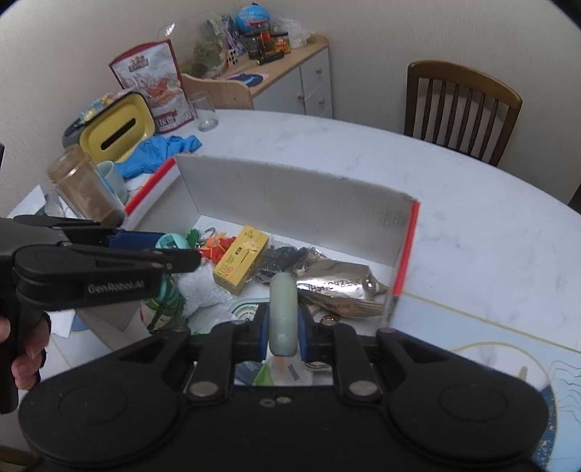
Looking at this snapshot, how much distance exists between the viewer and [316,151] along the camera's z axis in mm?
438

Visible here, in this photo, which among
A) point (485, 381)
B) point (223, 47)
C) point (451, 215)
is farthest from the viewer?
point (223, 47)

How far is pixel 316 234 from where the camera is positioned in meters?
0.309

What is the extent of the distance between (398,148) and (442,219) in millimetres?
165

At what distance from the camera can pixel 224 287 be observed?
298 millimetres

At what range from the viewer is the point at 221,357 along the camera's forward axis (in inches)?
2.79

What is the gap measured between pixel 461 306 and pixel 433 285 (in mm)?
43

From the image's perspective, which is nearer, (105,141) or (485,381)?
(485,381)

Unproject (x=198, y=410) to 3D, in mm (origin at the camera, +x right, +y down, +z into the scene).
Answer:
(-19, 35, 49)

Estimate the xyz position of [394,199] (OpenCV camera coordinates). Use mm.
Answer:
(95, -43, 220)

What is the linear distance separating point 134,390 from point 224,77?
85.1 centimetres

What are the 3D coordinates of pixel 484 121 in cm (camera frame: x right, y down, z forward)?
(77.1, -49.3, 75.1)

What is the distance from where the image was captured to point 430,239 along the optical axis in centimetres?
31.1

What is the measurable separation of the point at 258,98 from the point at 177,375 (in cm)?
66.7

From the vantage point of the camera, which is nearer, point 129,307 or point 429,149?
point 129,307

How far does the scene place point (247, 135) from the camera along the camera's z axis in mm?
498

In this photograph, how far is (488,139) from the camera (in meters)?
0.778

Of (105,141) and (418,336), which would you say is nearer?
(418,336)

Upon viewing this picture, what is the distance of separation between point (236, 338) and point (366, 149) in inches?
16.53

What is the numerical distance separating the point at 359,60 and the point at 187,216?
3.189 ft

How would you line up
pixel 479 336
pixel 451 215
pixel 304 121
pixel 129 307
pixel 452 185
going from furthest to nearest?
pixel 304 121, pixel 452 185, pixel 451 215, pixel 129 307, pixel 479 336

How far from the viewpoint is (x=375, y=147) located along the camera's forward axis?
1.399 feet

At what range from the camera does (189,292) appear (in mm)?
287
